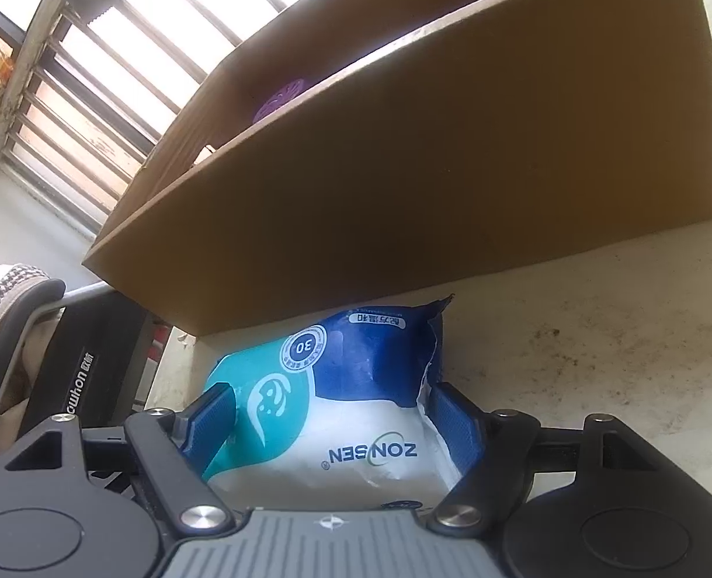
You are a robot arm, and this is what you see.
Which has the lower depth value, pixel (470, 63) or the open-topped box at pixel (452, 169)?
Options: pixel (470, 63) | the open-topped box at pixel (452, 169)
pixel (470, 63)
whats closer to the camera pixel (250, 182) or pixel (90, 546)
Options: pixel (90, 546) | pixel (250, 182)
pixel (90, 546)
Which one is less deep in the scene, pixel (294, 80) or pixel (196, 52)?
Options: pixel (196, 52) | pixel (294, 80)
pixel (294, 80)
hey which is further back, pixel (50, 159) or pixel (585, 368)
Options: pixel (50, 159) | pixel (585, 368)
pixel (50, 159)
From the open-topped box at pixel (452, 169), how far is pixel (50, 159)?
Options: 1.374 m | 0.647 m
1.374 m
